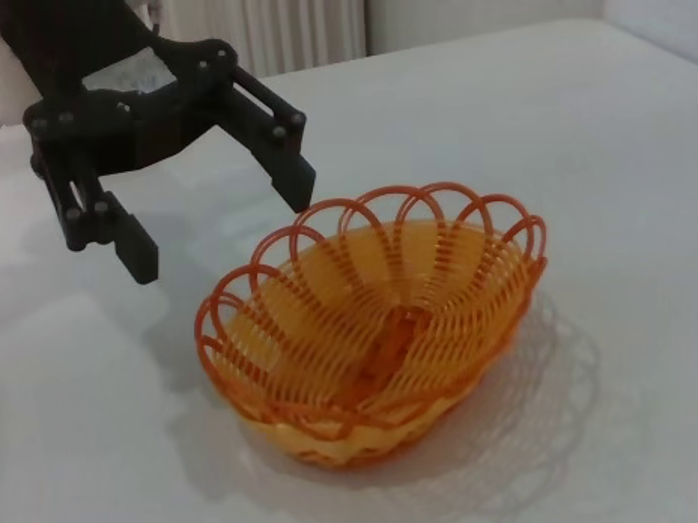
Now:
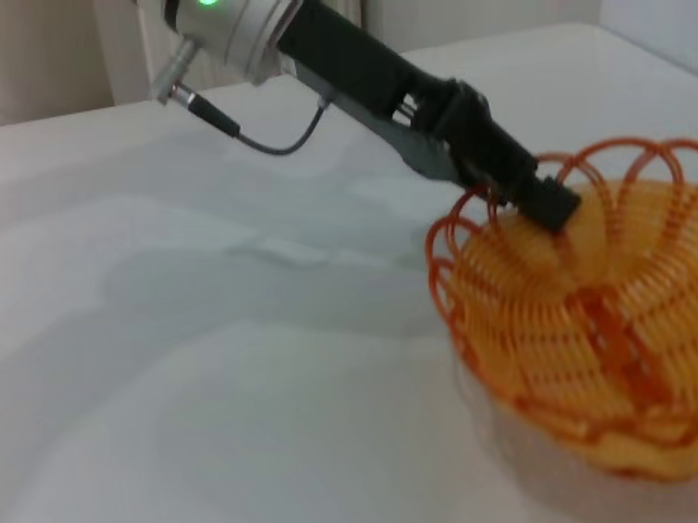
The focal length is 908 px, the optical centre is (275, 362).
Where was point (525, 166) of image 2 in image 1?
moved
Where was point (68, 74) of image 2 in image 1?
hidden
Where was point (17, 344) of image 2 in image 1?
[34, 329]
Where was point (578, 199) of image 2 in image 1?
moved
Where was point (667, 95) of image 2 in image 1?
[669, 82]
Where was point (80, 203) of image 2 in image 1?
hidden
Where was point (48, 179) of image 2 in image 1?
hidden
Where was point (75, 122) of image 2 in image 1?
hidden
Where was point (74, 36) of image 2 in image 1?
hidden
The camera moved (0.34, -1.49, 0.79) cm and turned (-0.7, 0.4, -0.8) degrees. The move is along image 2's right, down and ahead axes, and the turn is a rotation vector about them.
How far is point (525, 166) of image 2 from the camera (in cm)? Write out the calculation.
Same point in image 1: it moved, so can't triangulate
Depth ~ 38.4 cm
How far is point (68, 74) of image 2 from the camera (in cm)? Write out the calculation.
Same point in image 1: hidden, so can't triangulate
Depth ~ 174.7 cm
